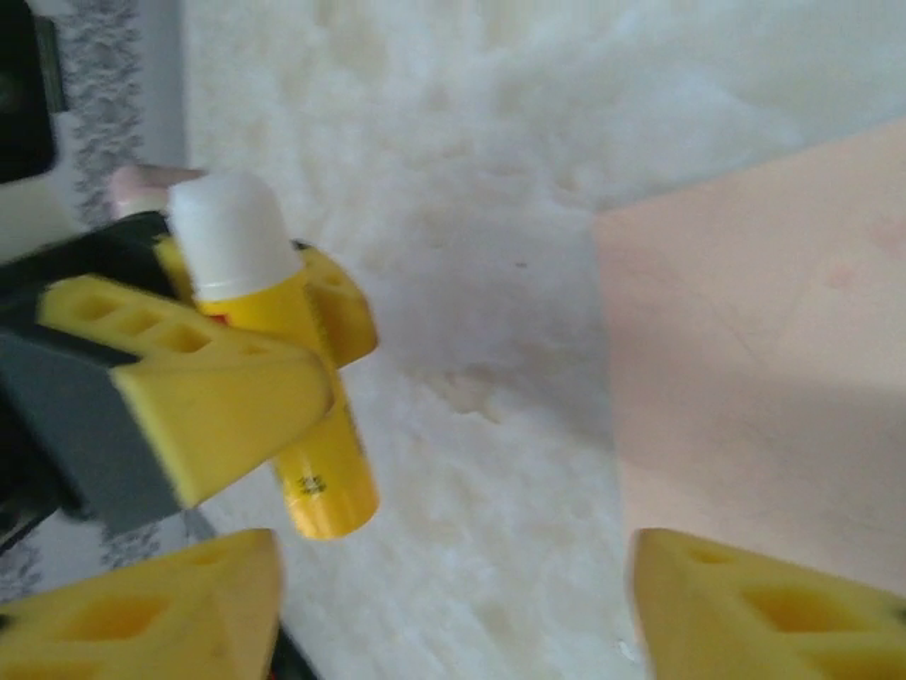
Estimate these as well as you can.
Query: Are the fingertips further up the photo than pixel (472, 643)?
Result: Yes.
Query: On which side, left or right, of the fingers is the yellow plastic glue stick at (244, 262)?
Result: Should be left.
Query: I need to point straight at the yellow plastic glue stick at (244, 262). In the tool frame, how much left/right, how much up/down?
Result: Go 45 mm to the left and 37 mm up.
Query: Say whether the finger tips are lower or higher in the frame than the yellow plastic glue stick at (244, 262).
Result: In the frame, the finger tips appear lower than the yellow plastic glue stick at (244, 262).
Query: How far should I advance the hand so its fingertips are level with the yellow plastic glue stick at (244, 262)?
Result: 45 mm in the pointing direction.
